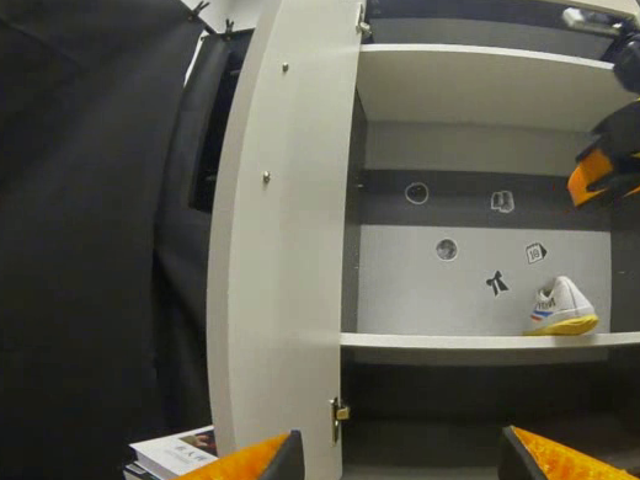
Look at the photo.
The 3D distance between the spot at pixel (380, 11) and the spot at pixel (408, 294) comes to 598 millimetres.
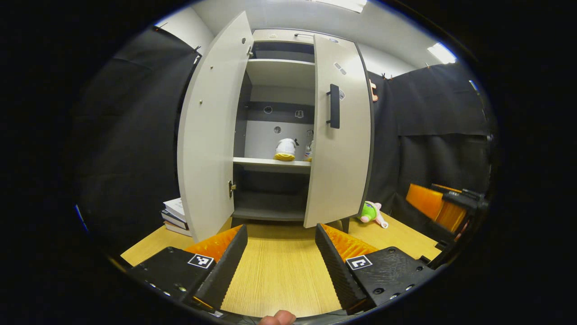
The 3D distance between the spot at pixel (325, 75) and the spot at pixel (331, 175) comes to 350 millimetres.
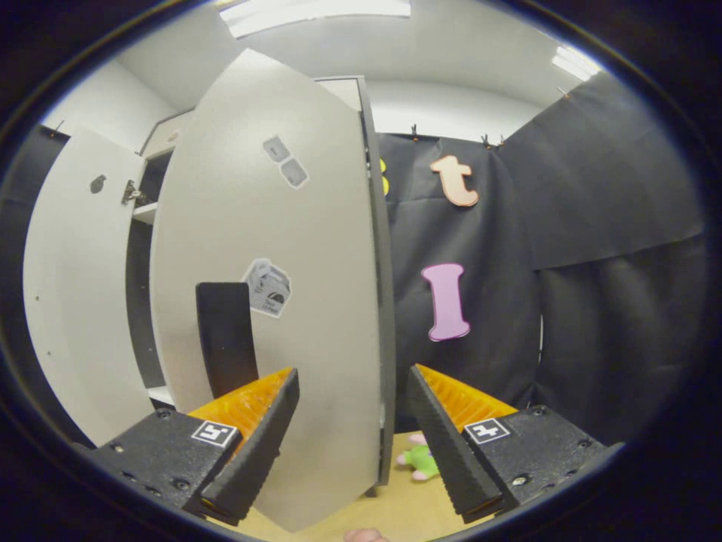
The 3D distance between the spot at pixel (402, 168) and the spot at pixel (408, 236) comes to 340 millimetres.
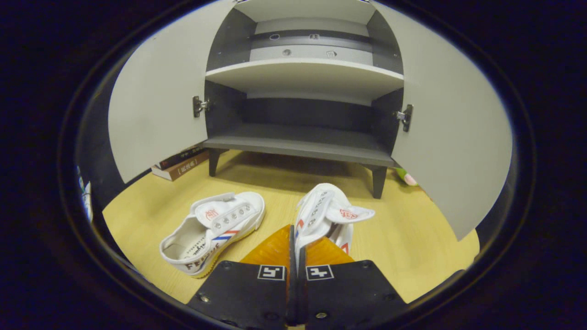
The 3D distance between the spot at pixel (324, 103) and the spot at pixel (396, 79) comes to 295 millimetres.
